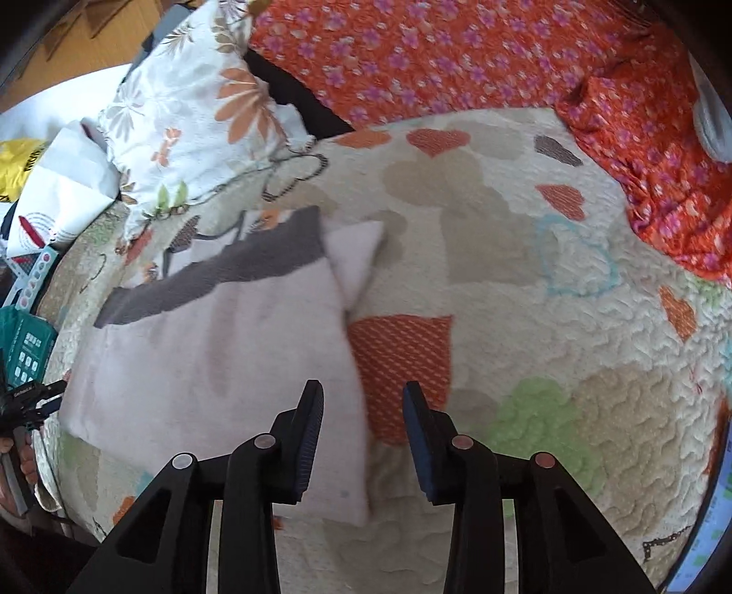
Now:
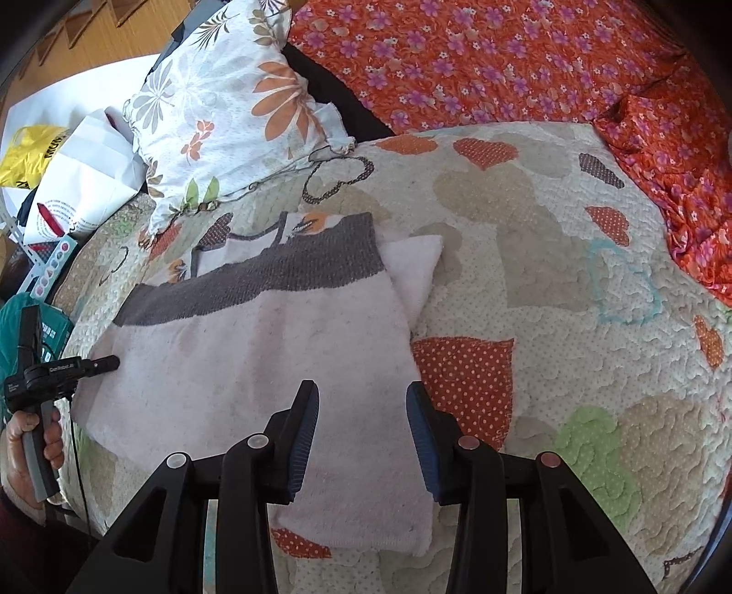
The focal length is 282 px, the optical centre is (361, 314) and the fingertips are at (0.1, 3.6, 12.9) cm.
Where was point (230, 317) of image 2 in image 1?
[191, 310]
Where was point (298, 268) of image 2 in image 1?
[251, 261]
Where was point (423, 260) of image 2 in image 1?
[362, 245]
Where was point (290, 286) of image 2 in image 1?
[243, 278]
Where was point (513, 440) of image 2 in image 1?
[451, 412]
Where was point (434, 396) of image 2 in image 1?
[373, 371]
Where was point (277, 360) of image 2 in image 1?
[228, 344]
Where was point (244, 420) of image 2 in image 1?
[199, 400]
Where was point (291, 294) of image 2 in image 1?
[243, 285]
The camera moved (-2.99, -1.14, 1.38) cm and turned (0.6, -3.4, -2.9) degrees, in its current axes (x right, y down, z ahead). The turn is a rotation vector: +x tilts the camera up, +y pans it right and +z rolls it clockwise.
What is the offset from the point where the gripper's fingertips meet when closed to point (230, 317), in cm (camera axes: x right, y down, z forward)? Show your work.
In image 1: (191, 310)
Lens distortion: too large to triangulate
Depth ≈ 22.2 cm
Right of the camera ≈ -11.2 cm
Down from the camera ≈ 0.3 cm
Offset = (right, down, depth) - fingertips = (-11.2, 0.3, 22.2) - (0.1, 3.6, 12.9) = (-11.3, -3.3, 9.3) cm
Between the fingers? no
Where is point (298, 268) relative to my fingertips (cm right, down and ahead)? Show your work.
In image 1: (251, 261)
Lens distortion: too large to triangulate
Depth ≈ 23.0 cm
Right of the camera ≈ -5.3 cm
Down from the camera ≈ -3.8 cm
Offset = (right, down, depth) - fingertips = (-5.3, -3.8, 23.0) - (0.1, 3.6, 12.9) = (-5.4, -7.4, 10.1) cm
Between the fingers? no
